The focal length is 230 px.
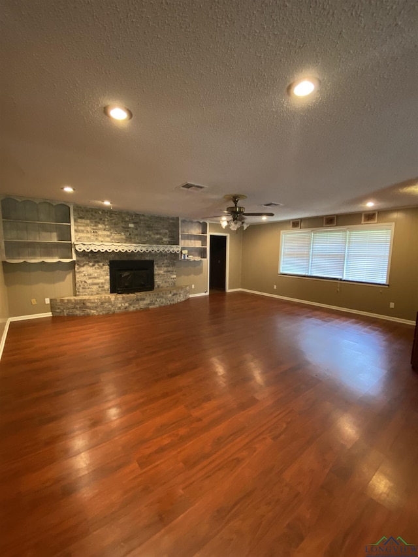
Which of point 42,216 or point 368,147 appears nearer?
point 368,147

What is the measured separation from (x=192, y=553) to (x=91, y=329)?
392cm

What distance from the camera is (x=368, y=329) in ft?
15.2

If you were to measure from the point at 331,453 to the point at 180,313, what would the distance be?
4.17 meters

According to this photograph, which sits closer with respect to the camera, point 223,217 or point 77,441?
point 77,441

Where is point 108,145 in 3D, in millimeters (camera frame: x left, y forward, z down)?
(950, 2148, -1262)

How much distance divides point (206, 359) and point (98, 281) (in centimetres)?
382

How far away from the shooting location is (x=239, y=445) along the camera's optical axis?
182 centimetres

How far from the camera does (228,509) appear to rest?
1.36m

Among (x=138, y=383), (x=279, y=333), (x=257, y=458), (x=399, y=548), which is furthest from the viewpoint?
(x=279, y=333)

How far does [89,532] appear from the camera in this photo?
4.03 feet

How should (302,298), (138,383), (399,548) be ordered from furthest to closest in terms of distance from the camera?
(302,298), (138,383), (399,548)

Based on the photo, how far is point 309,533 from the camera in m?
1.24

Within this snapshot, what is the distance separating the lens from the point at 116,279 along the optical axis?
19.2 ft

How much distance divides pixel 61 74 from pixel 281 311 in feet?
18.8

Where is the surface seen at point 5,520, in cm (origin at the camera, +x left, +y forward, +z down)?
(115, 128, 137)

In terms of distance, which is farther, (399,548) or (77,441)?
(77,441)

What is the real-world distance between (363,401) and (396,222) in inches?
178

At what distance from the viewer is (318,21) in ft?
3.22

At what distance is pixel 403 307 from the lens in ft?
16.6

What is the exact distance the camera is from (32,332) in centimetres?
412

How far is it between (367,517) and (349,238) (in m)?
5.76

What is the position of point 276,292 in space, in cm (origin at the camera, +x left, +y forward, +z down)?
(-226, 757, 48)
